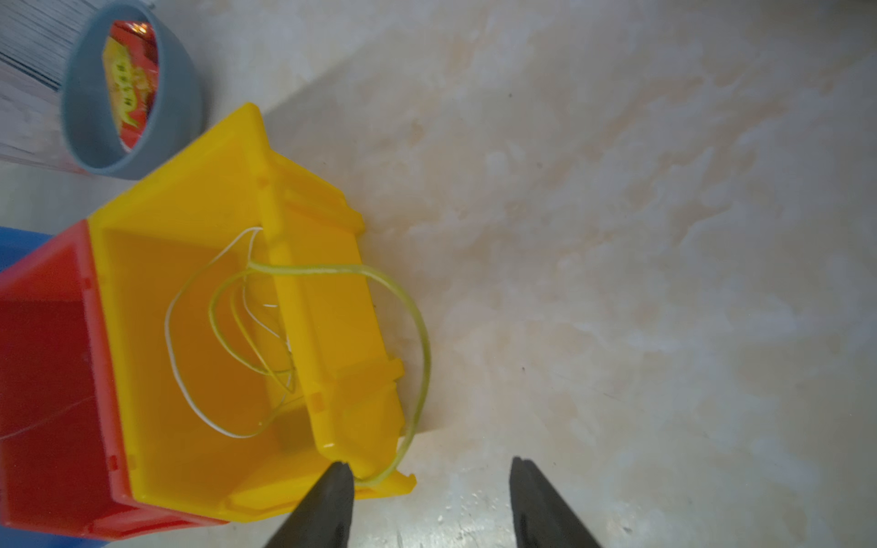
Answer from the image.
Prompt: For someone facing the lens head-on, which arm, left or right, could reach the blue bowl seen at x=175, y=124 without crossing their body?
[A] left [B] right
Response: [B]

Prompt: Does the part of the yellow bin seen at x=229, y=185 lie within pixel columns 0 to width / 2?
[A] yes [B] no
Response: [A]

